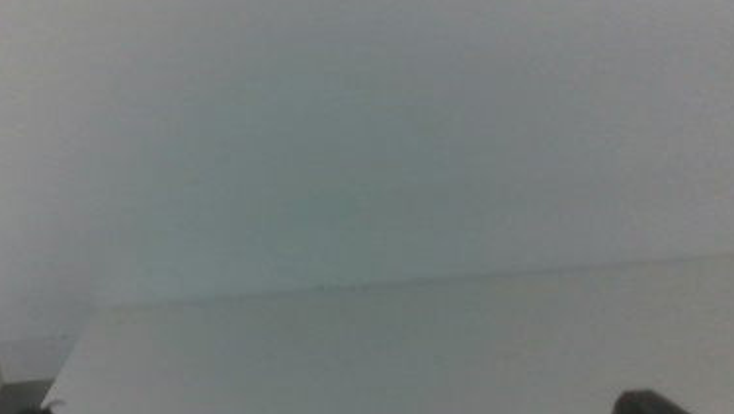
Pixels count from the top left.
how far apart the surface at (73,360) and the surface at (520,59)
around 0.358m
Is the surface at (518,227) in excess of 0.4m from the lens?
yes
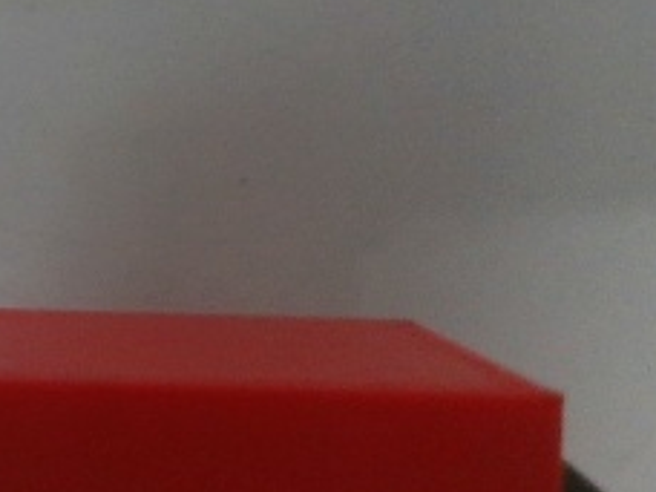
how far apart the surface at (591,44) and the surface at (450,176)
around 0.025m
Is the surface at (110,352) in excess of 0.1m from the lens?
yes
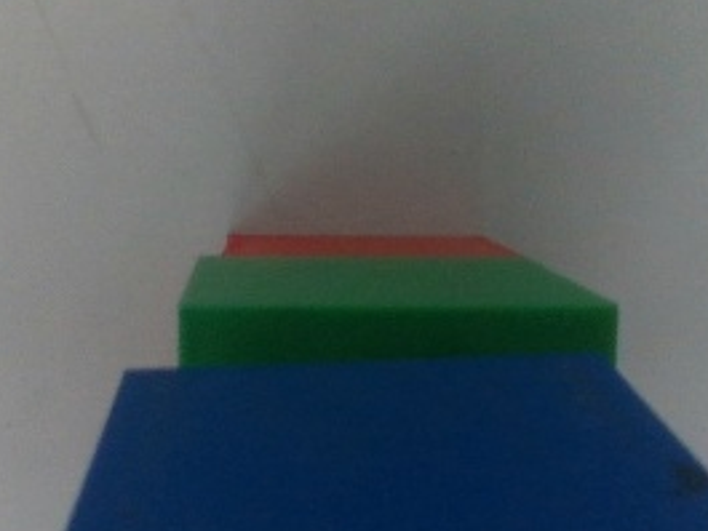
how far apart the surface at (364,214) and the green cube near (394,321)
around 0.077m
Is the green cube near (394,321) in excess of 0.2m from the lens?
no
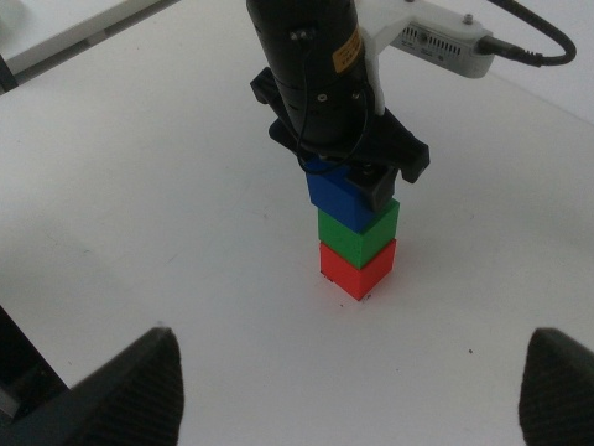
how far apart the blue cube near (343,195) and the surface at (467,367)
around 0.201m
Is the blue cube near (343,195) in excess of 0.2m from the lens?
yes
